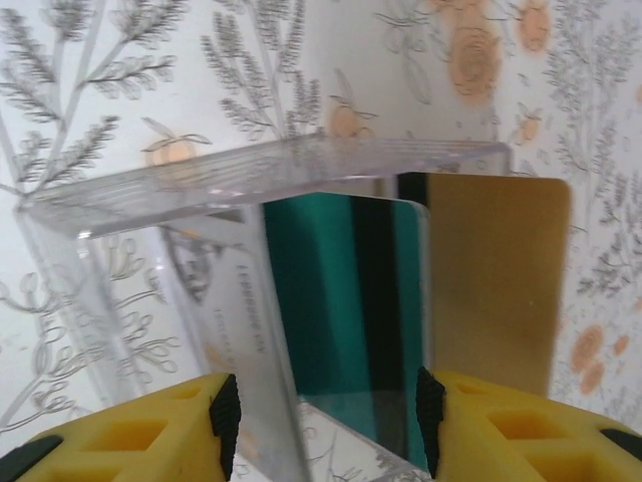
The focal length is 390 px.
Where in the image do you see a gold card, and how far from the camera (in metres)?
[498, 281], 0.108 metres

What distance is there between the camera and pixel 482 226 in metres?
0.104

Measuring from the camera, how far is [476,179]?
0.100m

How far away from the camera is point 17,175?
10.5cm

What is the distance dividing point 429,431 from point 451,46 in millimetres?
143

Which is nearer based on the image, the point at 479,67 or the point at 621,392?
the point at 479,67

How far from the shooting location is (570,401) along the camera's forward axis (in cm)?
30.6

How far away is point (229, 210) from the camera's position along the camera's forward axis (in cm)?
8.5

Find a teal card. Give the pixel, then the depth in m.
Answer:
[341,301], 0.105 m

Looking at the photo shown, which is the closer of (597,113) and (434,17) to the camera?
(434,17)

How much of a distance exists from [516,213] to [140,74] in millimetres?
109

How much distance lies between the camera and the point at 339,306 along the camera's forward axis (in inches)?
4.16

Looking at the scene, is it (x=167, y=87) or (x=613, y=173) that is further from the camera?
(x=613, y=173)

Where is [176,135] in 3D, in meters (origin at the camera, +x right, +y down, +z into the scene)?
(-0.045, -0.032, 0.120)

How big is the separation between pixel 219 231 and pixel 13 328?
78 millimetres

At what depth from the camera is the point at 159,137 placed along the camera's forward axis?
11.8 cm

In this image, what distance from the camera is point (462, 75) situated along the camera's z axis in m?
0.164

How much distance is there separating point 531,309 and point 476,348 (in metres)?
0.023

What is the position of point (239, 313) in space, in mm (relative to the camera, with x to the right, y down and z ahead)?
(-21, 18, 96)
